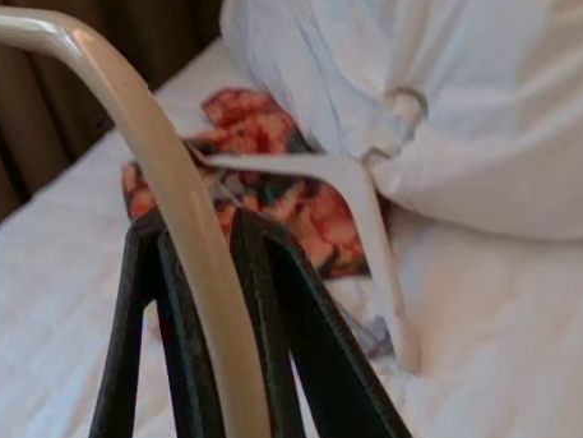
How far away does the surface at <167, 59> sit from the point where this was shot in millimeters? 2132 mm
What is the depth value of the surface at <3, 272> in millimeters? 1091 mm
Can you estimate how far the surface at <462, 78> is from the surface at <544, 1> in millimeters? 106 mm
In terms of depth, which comes first from the camera: the surface at <563, 86> or the surface at <318, 188>? The surface at <563, 86>
For this image, determine the depth of the surface at <462, 78>. (Unit: millimeters) 912 mm
Tell me the distance between the camera and the surface at <514, 410>. (Unit: millimeters) 773 mm
In the actual world, the surface at <563, 86> is how far from the surface at <318, 188> in millimeters? 286 mm
